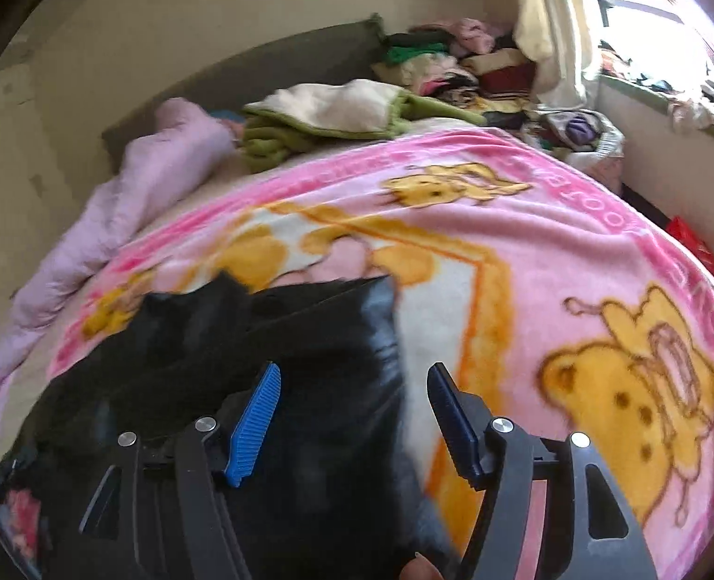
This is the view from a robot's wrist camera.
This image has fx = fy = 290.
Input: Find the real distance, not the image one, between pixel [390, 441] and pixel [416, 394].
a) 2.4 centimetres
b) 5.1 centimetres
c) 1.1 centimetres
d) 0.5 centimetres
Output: b)
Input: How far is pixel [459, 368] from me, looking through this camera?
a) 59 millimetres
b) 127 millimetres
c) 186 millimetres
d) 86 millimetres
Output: c)
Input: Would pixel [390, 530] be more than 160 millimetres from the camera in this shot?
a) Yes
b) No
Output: b)
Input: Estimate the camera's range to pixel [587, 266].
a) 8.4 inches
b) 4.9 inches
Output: a)
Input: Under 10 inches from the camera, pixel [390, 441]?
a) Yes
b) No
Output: a)
